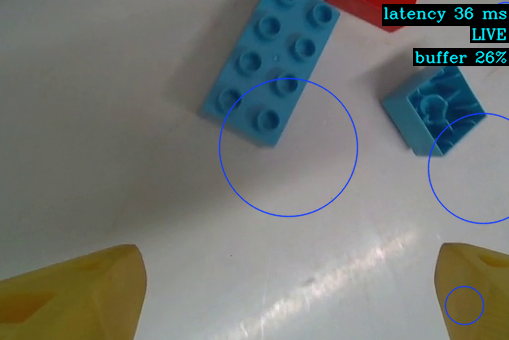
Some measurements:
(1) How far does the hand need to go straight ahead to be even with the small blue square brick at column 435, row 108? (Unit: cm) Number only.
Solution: 9.4
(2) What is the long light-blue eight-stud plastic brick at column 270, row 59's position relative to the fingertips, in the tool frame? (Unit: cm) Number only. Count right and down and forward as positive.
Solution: -0.7, -3.0, 7.4
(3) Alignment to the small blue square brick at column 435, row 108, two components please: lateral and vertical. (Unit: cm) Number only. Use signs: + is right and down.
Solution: 6.8, -0.1
